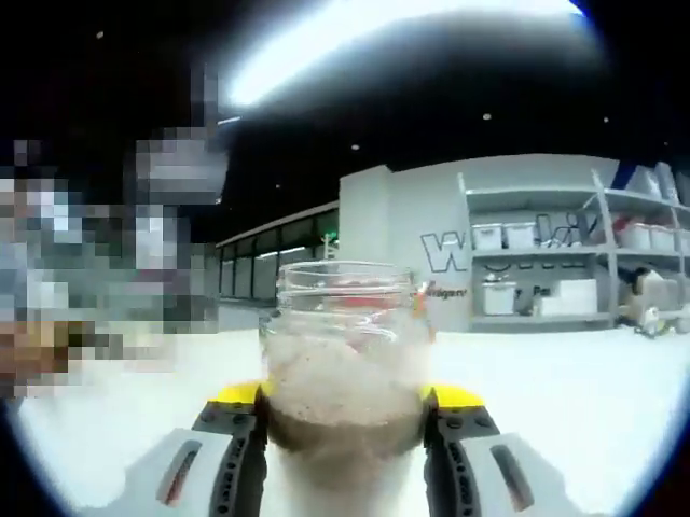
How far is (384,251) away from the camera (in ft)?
8.749

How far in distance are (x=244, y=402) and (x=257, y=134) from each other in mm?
2760

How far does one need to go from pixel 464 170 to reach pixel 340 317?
299.4cm

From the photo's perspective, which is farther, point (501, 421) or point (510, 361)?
point (510, 361)

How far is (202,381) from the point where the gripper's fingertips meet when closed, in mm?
333

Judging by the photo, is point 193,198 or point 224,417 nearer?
point 224,417

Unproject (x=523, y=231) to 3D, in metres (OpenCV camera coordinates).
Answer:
(1.530, -0.407, 1.496)

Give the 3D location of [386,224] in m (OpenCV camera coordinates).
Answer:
(0.501, -0.657, 2.712)

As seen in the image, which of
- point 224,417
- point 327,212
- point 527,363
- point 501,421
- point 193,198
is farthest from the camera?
point 327,212

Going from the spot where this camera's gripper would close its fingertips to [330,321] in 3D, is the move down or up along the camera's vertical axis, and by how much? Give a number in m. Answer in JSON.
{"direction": "up", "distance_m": 0.042}

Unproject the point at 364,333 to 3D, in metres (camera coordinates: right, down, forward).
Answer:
(0.006, 0.017, 0.069)

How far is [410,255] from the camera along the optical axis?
269.5 cm

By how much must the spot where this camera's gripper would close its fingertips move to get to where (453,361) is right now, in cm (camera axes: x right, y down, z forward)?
(24.3, 14.1, 34.3)

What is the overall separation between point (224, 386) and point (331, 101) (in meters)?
2.299

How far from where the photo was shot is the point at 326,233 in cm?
402.8

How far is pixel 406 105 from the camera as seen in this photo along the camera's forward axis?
1668 mm

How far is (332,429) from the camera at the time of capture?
0.062 metres

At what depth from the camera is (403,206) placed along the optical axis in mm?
2766

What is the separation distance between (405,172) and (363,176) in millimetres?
575

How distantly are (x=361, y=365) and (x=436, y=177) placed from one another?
9.892ft

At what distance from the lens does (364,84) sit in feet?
4.805

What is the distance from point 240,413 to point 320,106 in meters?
2.392

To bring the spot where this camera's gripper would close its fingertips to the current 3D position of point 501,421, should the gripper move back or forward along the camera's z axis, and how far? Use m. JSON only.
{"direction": "forward", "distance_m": 0.062}

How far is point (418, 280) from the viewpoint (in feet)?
8.577

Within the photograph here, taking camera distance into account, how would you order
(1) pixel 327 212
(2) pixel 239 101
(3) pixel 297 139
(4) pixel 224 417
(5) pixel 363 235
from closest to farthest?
1. (4) pixel 224 417
2. (2) pixel 239 101
3. (3) pixel 297 139
4. (5) pixel 363 235
5. (1) pixel 327 212

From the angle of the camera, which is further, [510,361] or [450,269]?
[450,269]

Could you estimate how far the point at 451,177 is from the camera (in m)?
2.415
